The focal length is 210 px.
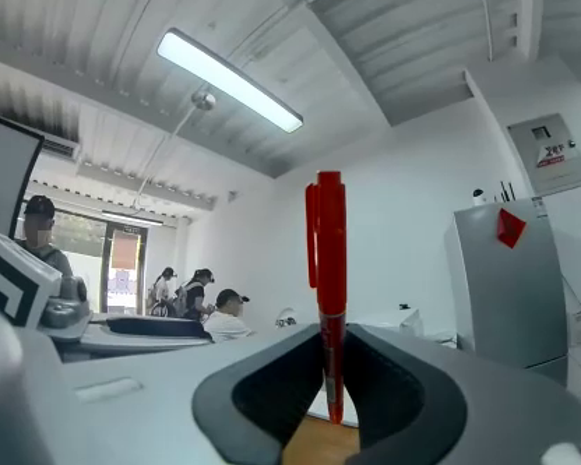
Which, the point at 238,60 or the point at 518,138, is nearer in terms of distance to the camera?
the point at 518,138

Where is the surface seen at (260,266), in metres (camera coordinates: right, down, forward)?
(-0.392, 0.432, 2.752)

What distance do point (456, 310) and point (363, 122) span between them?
1956 mm

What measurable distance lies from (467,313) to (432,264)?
2.004 ft

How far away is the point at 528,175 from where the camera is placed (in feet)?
2.49

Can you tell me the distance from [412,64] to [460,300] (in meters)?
1.82

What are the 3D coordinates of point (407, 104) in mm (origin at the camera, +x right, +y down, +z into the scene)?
(1095, -1275, 1641)

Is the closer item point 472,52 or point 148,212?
point 472,52

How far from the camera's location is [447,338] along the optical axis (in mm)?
1004

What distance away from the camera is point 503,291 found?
0.62 meters

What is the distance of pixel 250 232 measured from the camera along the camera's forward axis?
3039mm

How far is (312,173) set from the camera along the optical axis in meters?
2.39

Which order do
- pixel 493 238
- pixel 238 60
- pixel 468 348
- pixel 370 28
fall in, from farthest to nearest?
pixel 238 60, pixel 370 28, pixel 468 348, pixel 493 238

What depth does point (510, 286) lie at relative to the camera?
60.7 cm

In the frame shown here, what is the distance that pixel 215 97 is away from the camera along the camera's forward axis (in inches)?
68.59

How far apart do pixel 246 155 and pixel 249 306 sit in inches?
76.87

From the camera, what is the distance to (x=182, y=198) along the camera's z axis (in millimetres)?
3762
